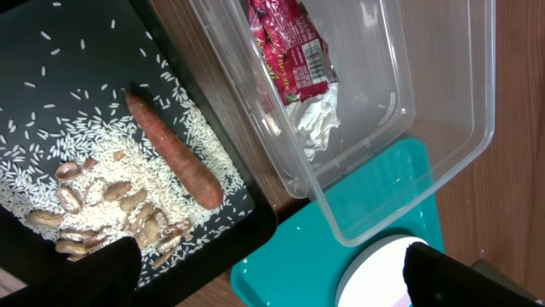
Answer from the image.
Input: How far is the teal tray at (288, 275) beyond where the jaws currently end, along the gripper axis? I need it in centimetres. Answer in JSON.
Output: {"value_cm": 18.7}
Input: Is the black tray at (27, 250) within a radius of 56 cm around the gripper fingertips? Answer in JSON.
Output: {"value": true}
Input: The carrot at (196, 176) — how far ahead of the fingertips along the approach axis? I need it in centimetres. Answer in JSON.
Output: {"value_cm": 14.0}
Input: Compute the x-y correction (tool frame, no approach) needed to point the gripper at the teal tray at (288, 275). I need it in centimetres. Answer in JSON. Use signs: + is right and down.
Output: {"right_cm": 2.0, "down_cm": 23.3}
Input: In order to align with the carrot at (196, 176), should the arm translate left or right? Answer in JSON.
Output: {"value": "left"}
